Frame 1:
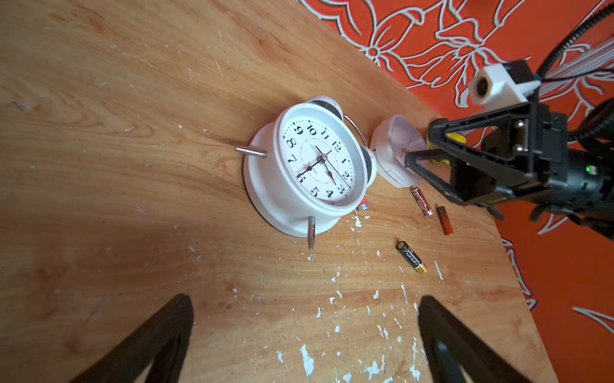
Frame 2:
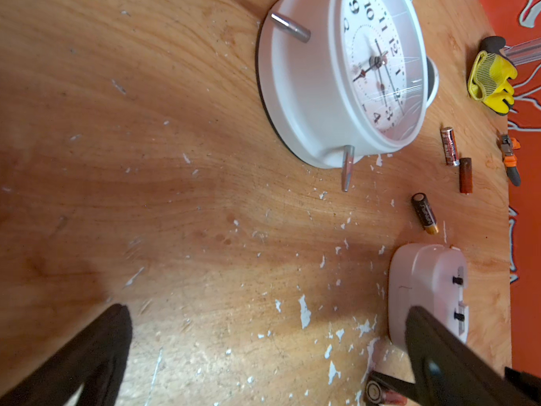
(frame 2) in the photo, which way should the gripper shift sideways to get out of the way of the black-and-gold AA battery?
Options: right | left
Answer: left
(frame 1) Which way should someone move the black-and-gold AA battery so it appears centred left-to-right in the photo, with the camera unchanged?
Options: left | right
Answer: left
